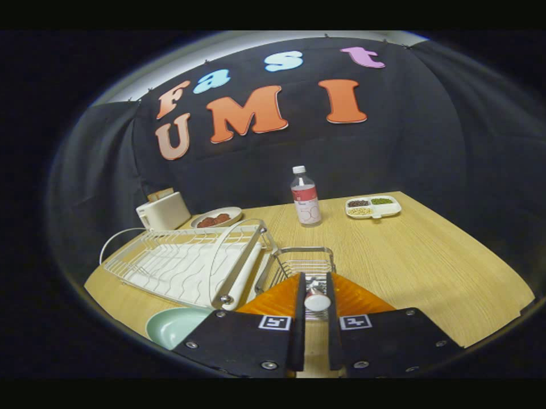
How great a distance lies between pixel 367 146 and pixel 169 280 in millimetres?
769

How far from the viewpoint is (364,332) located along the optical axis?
5.3 centimetres

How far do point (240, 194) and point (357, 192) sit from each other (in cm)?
47.7

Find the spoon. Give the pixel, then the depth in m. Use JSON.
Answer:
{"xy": [317, 299], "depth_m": 0.093}

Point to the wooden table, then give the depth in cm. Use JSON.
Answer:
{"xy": [425, 267], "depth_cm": 21.4}

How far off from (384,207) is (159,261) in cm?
67.1

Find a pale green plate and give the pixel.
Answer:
(174,326)

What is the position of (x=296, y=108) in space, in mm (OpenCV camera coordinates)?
(68, -412, 605)

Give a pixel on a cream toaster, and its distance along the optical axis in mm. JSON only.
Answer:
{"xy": [163, 211], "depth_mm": 628}

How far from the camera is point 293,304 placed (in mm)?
92

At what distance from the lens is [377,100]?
1.677 ft

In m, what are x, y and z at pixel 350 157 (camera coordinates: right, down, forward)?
(0.278, -0.203, 0.624)

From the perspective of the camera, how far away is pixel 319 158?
0.66 m

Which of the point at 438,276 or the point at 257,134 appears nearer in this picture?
the point at 438,276

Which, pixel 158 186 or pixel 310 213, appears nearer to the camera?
pixel 310 213

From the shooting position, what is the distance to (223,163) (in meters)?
0.76

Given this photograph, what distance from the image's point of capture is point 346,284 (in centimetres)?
10.8

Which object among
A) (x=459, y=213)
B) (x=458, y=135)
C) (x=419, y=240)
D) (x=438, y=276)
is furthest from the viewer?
(x=459, y=213)

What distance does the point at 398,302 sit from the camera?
174 millimetres

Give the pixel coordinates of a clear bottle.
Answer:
[305,197]

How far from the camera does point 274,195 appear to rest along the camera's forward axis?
75.1 centimetres

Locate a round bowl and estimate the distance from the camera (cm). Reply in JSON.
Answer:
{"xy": [217, 217], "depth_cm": 66.0}

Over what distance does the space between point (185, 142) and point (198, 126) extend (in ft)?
0.35
